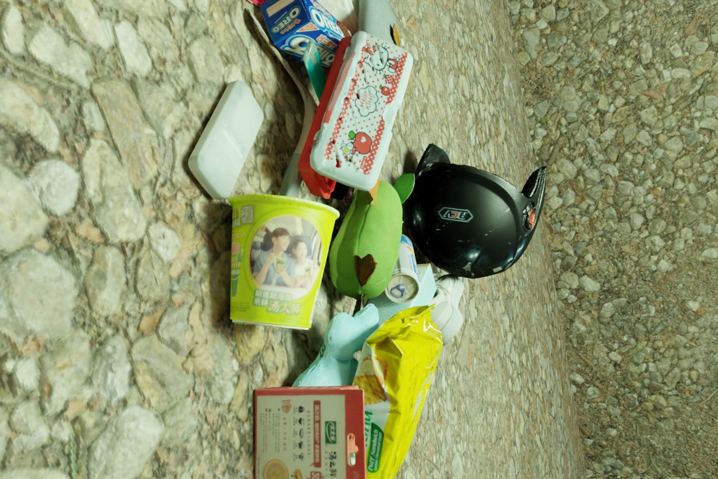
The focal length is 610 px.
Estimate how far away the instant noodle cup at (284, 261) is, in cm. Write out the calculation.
Edge pixels: (285, 195), (285, 328)
Physical size ~ 13.2 cm
Apparent size = 328 - 195 = 133 px
Depth = focal length * physical size / apparent size = 610 * 13.2 / 133 = 60.5 cm
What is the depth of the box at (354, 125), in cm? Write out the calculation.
Edge pixels: (378, 37), (327, 198)
Physical size ~ 19.9 cm
Apparent size = sqrt((378 - 327)**2 + (198 - 37)**2) = 169 px
Depth = focal length * physical size / apparent size = 610 * 19.9 / 169 = 71.8 cm
